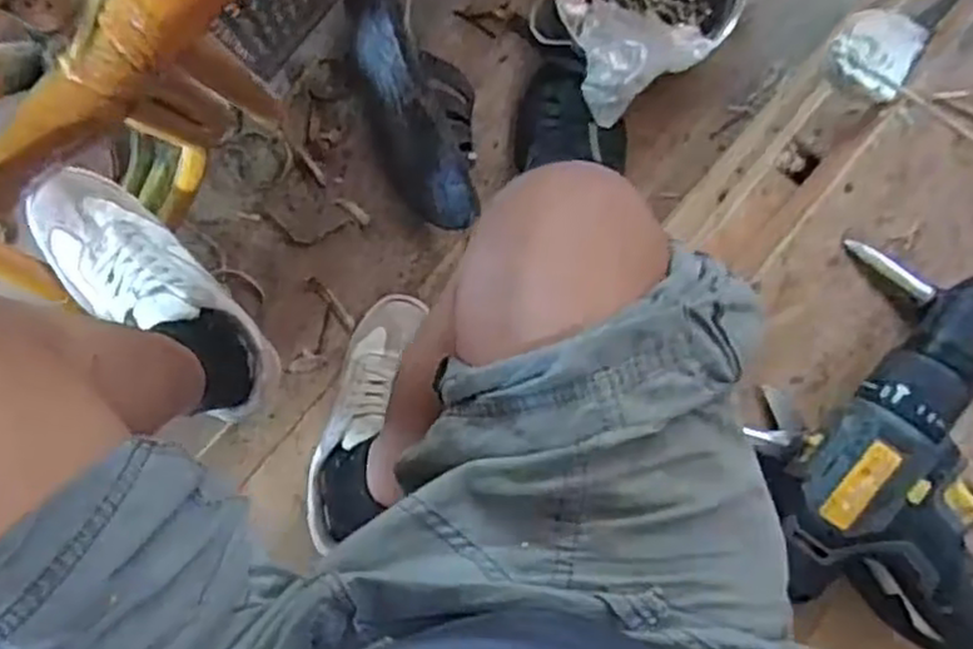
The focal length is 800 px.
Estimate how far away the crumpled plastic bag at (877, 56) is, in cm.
49.7
